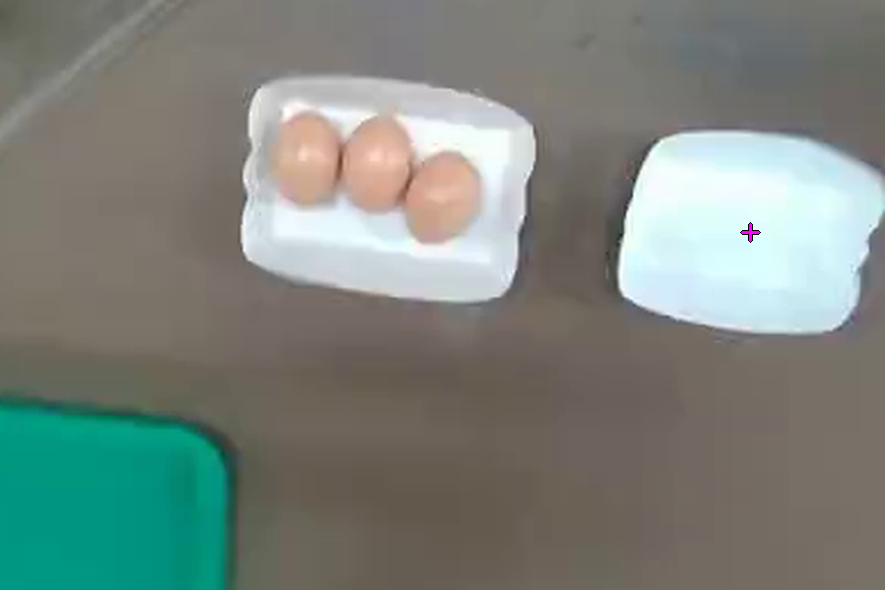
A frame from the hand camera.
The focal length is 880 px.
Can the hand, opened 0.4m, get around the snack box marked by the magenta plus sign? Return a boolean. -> true
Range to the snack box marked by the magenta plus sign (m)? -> roughly 0.548m
